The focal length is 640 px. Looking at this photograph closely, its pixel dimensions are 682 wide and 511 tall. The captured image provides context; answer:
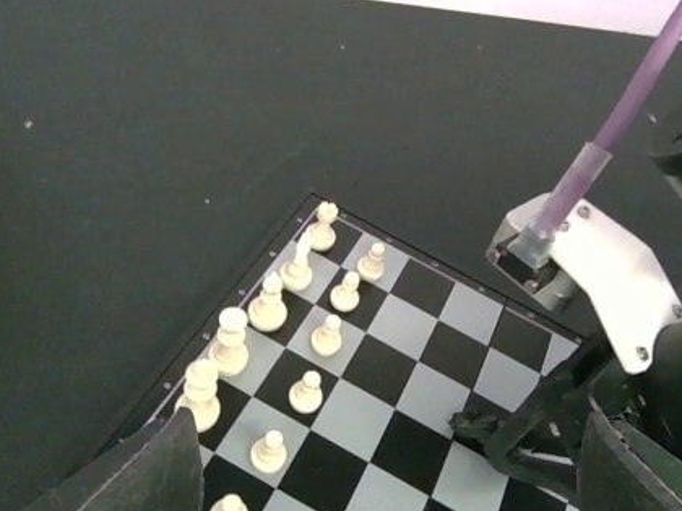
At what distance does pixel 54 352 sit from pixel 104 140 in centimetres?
15.1

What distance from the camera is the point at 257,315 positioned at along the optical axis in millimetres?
327

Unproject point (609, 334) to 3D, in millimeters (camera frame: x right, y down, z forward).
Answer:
(99, 29, 228)

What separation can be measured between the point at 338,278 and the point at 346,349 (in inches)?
1.80

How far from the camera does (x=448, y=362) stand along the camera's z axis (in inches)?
13.45

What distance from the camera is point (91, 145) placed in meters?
0.405

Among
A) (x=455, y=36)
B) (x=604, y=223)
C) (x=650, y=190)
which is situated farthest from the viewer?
(x=455, y=36)

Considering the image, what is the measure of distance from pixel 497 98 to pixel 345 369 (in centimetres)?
31.4

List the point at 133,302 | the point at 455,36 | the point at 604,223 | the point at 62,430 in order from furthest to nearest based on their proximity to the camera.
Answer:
the point at 455,36
the point at 133,302
the point at 62,430
the point at 604,223

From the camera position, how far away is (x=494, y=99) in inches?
20.98

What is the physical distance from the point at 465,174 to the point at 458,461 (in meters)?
0.226

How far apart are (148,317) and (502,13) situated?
524 millimetres

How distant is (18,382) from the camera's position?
30.6 centimetres

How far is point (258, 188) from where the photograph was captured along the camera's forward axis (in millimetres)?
412

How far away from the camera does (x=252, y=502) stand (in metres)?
0.278

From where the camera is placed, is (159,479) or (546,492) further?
(546,492)

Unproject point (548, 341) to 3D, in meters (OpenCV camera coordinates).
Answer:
(0.121, 0.050, 0.365)

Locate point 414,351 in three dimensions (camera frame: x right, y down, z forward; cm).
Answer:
(4.0, 5.1, 34.2)

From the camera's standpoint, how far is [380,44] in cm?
54.7

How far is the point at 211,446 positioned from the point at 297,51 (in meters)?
0.337

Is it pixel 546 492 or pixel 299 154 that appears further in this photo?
pixel 299 154

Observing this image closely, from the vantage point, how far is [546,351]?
0.360m

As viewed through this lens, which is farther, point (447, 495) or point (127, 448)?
point (447, 495)
